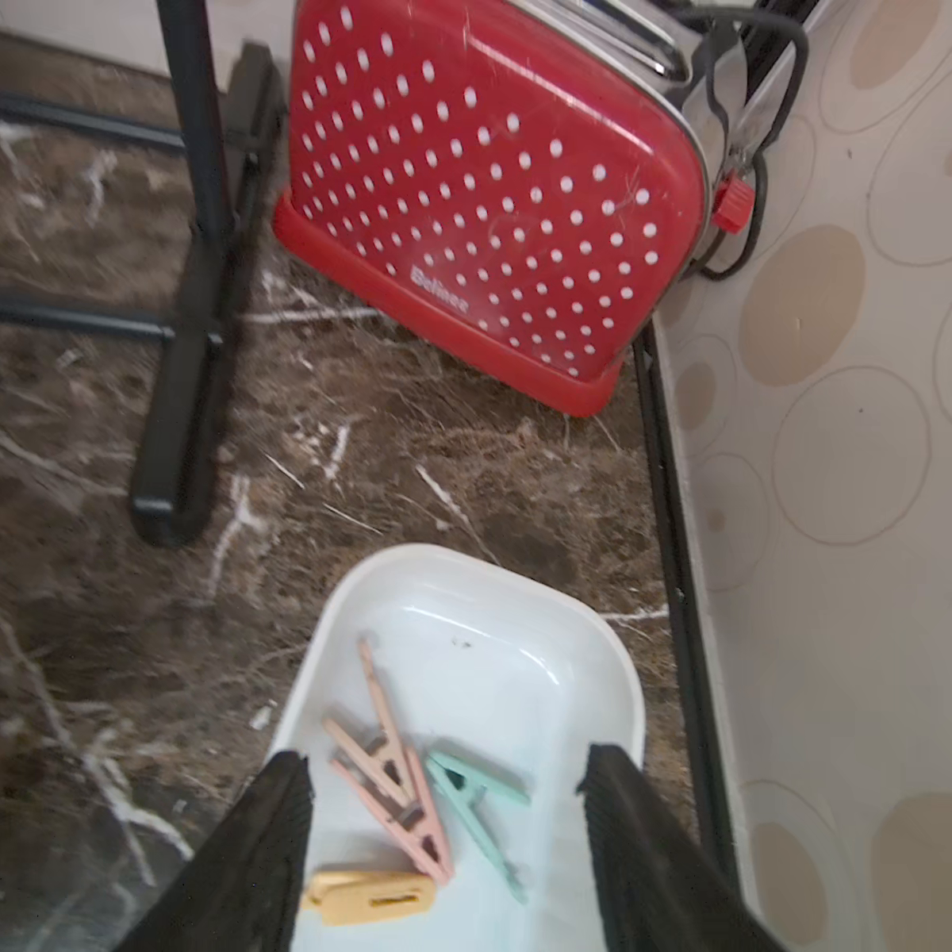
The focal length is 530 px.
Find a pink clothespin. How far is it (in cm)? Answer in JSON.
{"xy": [398, 801], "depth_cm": 26.5}
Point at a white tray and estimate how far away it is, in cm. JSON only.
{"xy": [504, 669], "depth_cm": 31.4}
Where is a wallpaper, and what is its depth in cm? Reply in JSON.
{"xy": [938, 385], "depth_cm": 28.4}
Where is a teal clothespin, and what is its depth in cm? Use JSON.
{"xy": [462, 781], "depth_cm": 28.3}
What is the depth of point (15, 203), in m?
0.365
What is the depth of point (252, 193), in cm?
38.4
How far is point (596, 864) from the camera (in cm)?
9.0
